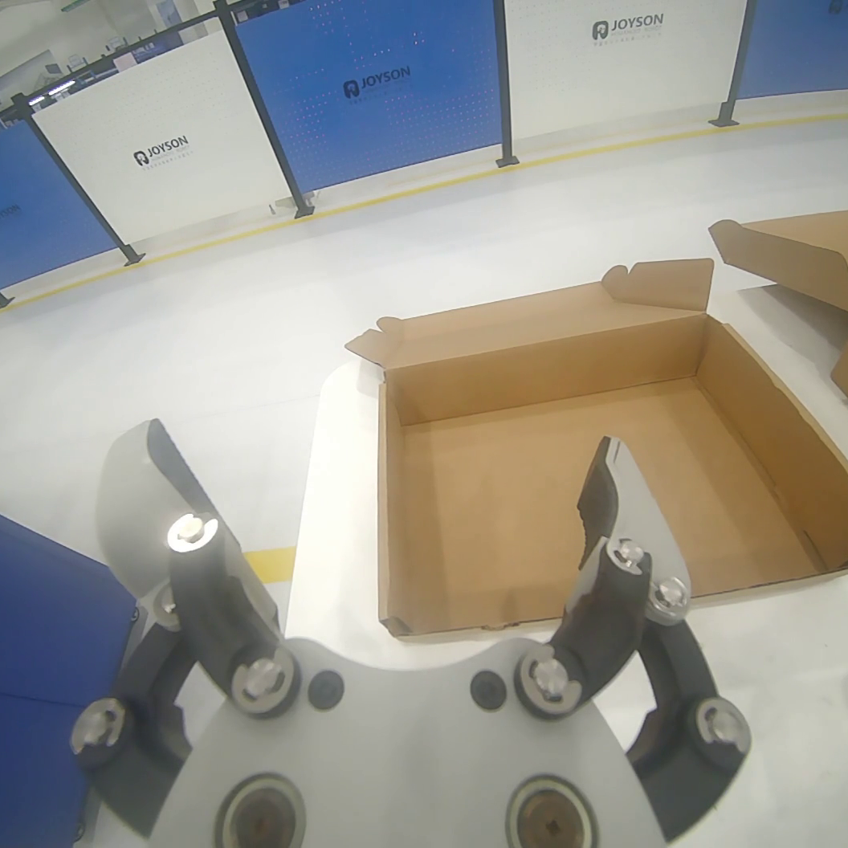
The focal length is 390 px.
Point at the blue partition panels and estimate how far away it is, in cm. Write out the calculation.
Position in the image: (376, 82)
Opposite edges: (266, 106), (495, 48)
Size in pixels = sqrt((495 - 266)**2 + (106 - 48)**2) = 236 px
Physical size ~ 151.8 cm
Distance = focal length * physical size / size in pixels = 390 * 151.8 / 236 = 250.9 cm
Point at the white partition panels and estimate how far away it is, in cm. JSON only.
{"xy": [164, 154], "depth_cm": 267.8}
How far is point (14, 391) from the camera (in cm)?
229.0
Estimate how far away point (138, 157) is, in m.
2.678
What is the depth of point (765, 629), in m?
0.239
